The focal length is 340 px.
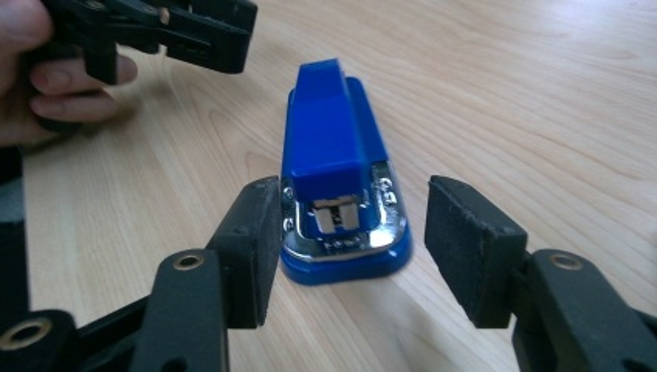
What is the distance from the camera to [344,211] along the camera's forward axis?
4.66 inches

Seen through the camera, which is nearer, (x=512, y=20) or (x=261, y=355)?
(x=261, y=355)

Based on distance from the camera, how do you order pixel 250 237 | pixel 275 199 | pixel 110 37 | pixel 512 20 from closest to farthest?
pixel 250 237 < pixel 275 199 < pixel 110 37 < pixel 512 20

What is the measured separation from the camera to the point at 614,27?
22.9cm

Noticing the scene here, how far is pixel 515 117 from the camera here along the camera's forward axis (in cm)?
18.9

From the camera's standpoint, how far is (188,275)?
0.06 meters

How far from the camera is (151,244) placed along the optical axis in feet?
0.57

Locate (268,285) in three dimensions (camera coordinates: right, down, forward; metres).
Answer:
(-0.014, 0.024, 0.081)

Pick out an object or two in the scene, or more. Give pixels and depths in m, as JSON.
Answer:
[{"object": "blue stapler", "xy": [333, 155], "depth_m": 0.106}]

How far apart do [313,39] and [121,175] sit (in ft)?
0.60

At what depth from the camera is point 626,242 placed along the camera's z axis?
5.28 inches

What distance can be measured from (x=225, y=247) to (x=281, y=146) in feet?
0.46

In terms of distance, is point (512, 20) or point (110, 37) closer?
point (110, 37)

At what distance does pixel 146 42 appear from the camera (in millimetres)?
188

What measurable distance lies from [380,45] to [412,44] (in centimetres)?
2.5

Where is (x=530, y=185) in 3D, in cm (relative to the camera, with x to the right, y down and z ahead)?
(9.6, 0.0, 15.8)

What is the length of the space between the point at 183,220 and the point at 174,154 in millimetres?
58

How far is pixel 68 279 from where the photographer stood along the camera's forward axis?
166 millimetres
